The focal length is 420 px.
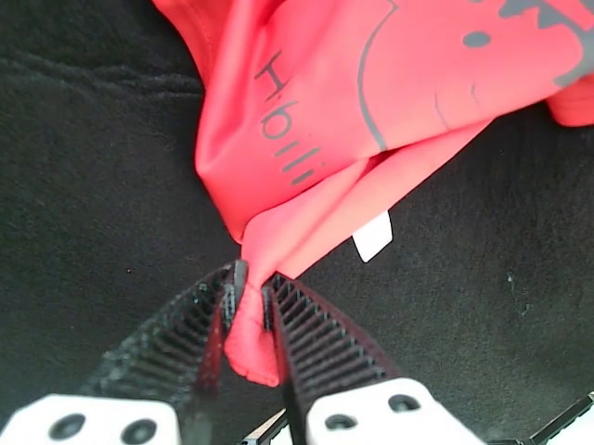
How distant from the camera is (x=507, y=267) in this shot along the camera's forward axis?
0.266 m

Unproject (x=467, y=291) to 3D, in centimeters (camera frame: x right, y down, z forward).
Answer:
(11.4, 4.7, 26.9)

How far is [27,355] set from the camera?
254 millimetres

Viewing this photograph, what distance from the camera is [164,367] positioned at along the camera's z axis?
0.287ft

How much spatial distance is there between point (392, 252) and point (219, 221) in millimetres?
102

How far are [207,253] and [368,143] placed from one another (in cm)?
12.0

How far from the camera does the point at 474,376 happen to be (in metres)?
0.298

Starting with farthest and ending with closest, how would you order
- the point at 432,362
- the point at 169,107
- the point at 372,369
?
the point at 432,362
the point at 169,107
the point at 372,369

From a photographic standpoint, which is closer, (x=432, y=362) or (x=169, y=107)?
(x=169, y=107)

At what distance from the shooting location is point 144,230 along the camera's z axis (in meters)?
0.227

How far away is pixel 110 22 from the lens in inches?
7.66

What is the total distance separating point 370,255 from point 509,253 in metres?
0.090

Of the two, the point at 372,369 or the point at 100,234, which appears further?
the point at 100,234

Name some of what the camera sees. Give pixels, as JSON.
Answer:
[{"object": "red shirt", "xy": [306, 120]}]

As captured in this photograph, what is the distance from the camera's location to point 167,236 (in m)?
0.229

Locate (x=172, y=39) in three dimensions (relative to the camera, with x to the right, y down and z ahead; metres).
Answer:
(-0.053, -0.082, 0.195)

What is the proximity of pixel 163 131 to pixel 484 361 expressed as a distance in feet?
0.850

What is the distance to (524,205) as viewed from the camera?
25.0 cm
